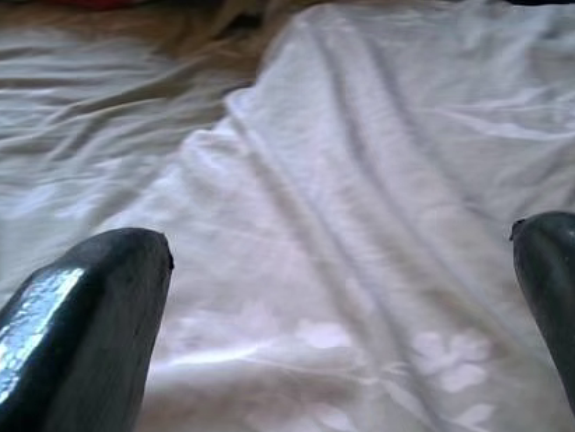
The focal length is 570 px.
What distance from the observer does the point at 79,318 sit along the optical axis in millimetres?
69

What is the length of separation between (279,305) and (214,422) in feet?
0.246

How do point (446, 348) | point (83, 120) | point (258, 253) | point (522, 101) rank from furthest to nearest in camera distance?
point (83, 120) > point (522, 101) > point (258, 253) > point (446, 348)

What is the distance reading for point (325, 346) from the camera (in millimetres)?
279

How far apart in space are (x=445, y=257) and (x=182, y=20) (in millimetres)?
661

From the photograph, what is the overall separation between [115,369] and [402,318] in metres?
0.224

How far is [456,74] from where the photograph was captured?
466 mm

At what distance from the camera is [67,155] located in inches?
25.59

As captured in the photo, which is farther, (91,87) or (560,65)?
(91,87)

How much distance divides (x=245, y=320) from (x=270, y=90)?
0.876ft

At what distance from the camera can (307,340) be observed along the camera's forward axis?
286 millimetres

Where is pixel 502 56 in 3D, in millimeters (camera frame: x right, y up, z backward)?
(186, 138, -470)

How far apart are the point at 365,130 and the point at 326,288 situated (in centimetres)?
15.9

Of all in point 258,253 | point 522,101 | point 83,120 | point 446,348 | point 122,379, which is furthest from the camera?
point 83,120

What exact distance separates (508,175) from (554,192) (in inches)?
1.27

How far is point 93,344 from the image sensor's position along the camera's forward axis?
0.230 ft

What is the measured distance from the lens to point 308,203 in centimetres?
37.3

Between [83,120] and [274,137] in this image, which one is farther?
[83,120]

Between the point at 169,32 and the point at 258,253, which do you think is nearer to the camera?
the point at 258,253

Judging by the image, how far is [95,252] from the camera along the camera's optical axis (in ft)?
0.269

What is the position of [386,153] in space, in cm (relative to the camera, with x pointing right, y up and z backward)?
(7.1, 4.5, -39.9)

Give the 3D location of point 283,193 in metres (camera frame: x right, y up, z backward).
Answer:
(-0.003, 0.015, -0.387)

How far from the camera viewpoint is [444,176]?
367 mm
